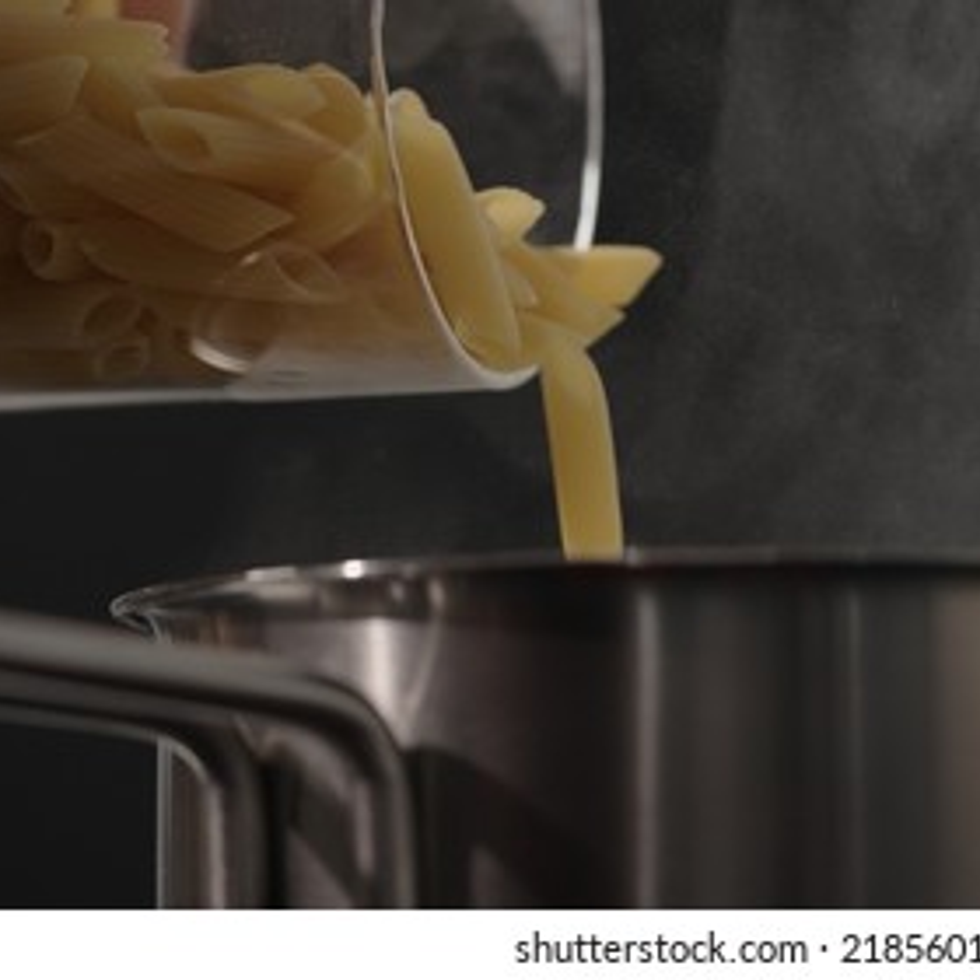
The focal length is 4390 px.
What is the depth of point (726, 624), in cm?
64.3
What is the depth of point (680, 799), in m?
0.645
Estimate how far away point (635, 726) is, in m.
0.647
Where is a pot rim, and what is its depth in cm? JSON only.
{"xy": [771, 568], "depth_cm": 63.9}
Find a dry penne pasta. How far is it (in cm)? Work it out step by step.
Location: (152, 187)
Edge pixels: (22, 138), (267, 232)
Span in pixels = sqrt((267 - 22)^2 + (232 - 138)^2) = 262 px
Real span ≈ 4.9 cm
Distance = focal length * real span / span in pixels = 4390 * 4.9 / 262 = 82.1 cm
